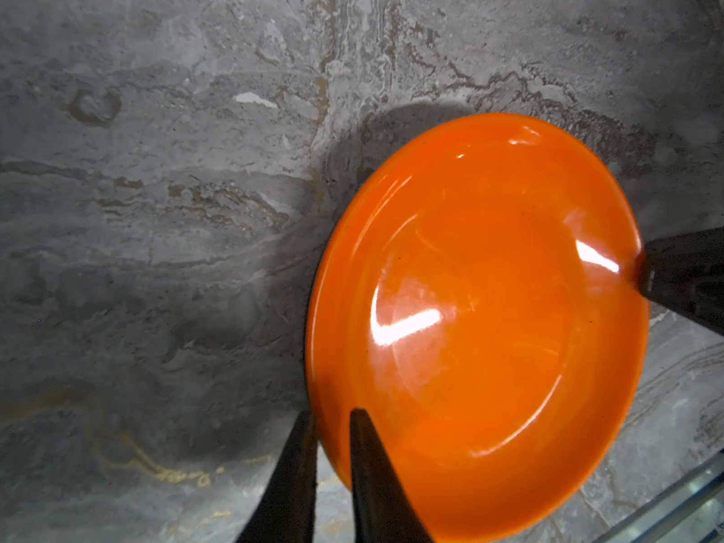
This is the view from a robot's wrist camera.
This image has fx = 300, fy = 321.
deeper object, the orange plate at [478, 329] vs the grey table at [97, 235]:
the orange plate
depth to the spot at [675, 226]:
0.19 meters
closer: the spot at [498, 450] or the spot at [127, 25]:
the spot at [127, 25]
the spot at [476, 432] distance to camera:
0.14 meters
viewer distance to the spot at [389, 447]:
0.12 meters
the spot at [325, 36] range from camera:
0.11 meters
